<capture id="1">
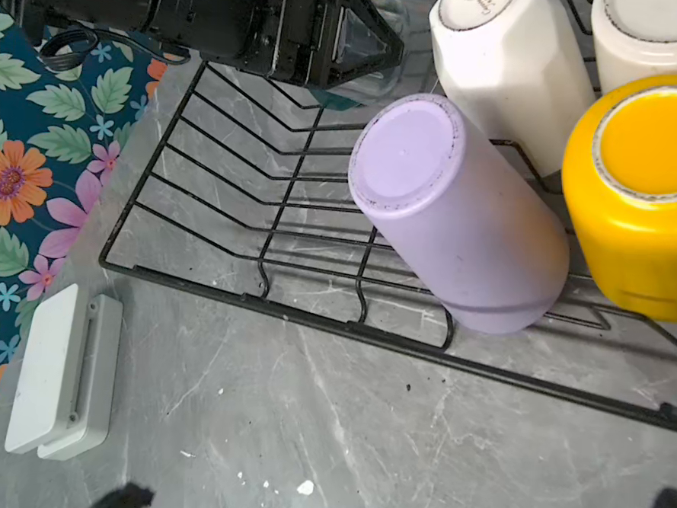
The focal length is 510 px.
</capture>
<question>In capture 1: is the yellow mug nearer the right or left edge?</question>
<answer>right</answer>
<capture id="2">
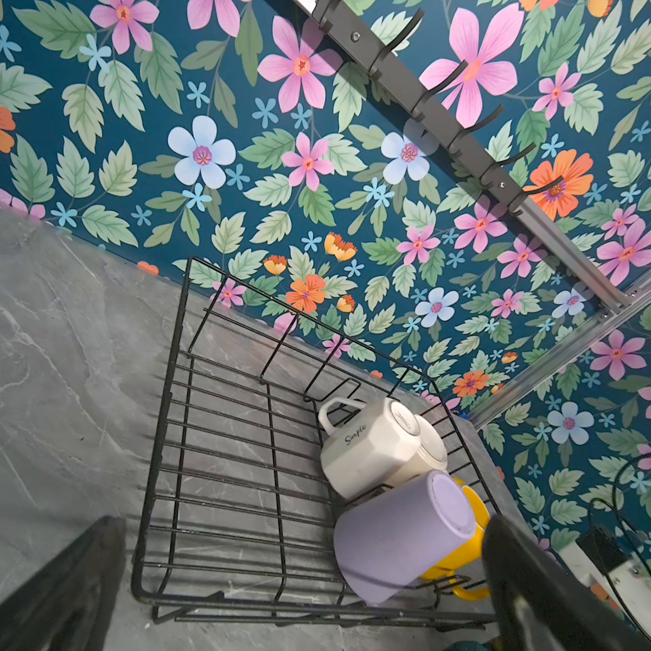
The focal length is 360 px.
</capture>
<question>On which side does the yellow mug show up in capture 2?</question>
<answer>right</answer>
